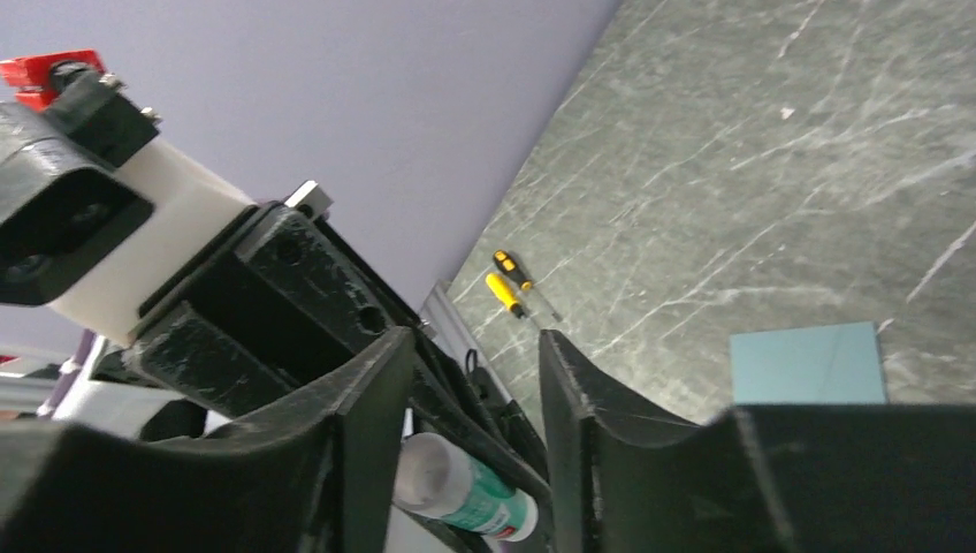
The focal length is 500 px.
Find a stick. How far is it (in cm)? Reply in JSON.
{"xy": [460, 490], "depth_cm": 13.5}
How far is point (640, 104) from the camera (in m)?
0.618
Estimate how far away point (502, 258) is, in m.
0.705
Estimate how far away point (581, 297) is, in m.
0.605
